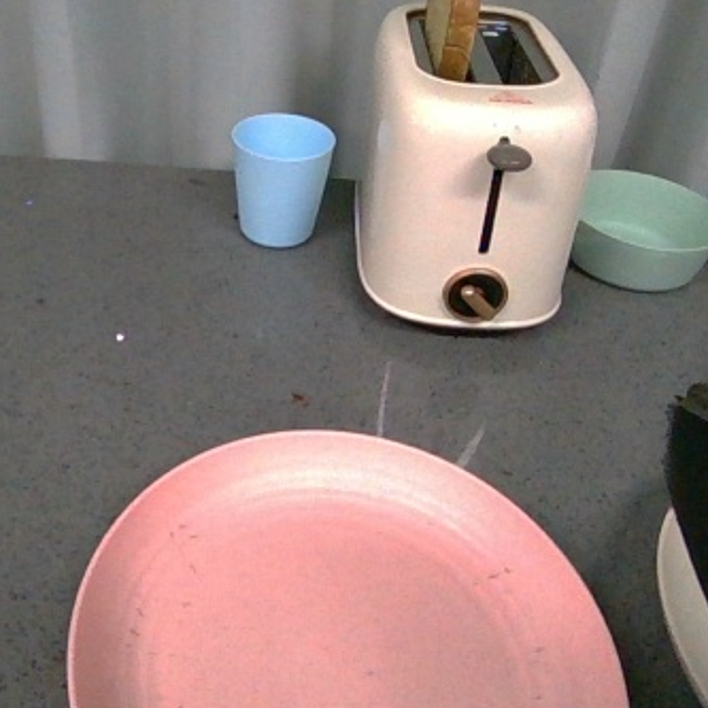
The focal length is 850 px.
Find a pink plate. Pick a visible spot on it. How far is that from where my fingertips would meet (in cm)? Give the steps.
Where the fingertips would meet: at (311, 417), depth ≈ 10.2 cm
Pink plate: at (307, 581), depth ≈ 40.0 cm
Forward = object depth - fingertip depth = 40.0 - 10.2 = 29.8 cm
Right of the fingertips ≈ 2.4 cm
Down from the fingertips ≈ 14.1 cm
Total distance = √(forward² + right² + down²) = √(29.8² + 2.4² + 14.1²) = 33.1 cm
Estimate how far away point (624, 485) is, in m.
0.454
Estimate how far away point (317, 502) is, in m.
0.438
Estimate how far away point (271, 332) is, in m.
0.558
